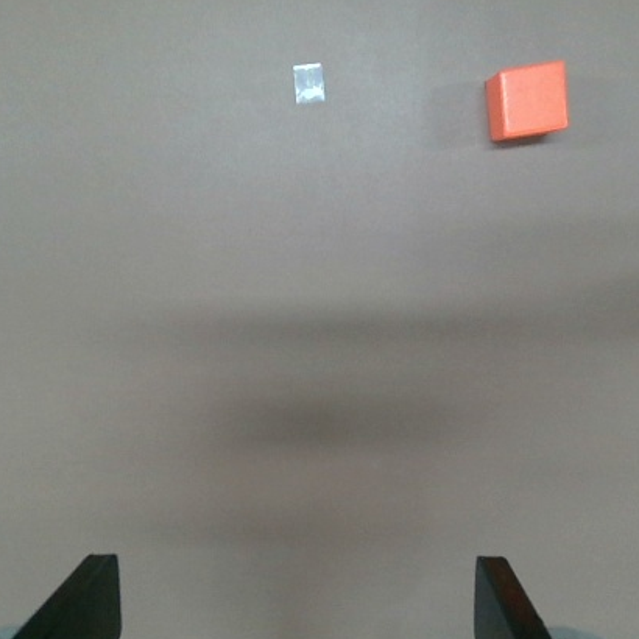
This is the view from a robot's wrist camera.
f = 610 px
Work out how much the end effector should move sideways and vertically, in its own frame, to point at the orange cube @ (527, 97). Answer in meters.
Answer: 0.156 m right, 0.223 m up.
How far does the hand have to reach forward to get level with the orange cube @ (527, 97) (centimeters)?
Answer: 31.9 cm.
